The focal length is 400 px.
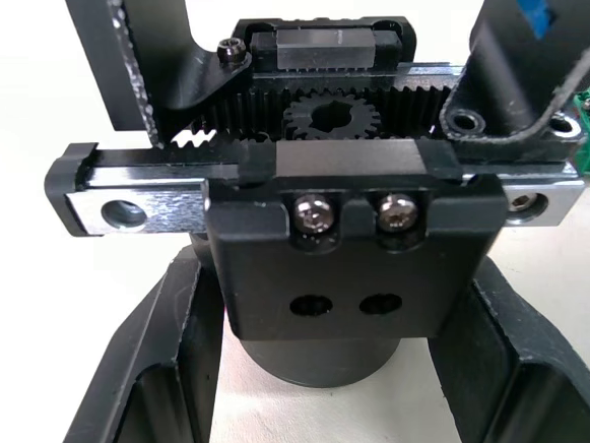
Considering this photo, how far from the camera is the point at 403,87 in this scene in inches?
2.79

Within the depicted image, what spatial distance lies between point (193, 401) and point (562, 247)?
0.373 ft

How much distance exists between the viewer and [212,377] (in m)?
0.073

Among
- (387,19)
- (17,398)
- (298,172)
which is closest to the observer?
(298,172)

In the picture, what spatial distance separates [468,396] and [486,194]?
37 millimetres

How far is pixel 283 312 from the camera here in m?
0.063

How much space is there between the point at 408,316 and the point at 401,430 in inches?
1.51

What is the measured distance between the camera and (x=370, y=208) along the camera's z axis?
53 mm

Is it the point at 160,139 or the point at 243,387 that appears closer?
the point at 160,139

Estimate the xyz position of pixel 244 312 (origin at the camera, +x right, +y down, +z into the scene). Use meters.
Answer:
(-0.008, 0.014, 0.063)

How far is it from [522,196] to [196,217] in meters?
0.051

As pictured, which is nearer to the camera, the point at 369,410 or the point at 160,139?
the point at 160,139

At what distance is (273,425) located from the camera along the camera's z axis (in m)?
0.092

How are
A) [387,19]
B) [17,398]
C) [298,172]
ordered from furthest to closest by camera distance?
1. [17,398]
2. [387,19]
3. [298,172]

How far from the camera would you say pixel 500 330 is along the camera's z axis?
0.061 m

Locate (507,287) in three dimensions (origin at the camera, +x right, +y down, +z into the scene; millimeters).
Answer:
(36, 11, 68)

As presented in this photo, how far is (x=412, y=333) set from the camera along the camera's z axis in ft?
0.233

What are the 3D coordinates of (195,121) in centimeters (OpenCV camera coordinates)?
(-1.7, -1.7, 6.9)

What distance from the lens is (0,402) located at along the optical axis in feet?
0.315

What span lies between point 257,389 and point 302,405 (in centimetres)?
1.2

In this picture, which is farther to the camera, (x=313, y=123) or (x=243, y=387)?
(x=243, y=387)

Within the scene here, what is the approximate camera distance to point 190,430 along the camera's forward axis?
0.211 feet

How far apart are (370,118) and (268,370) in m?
0.066
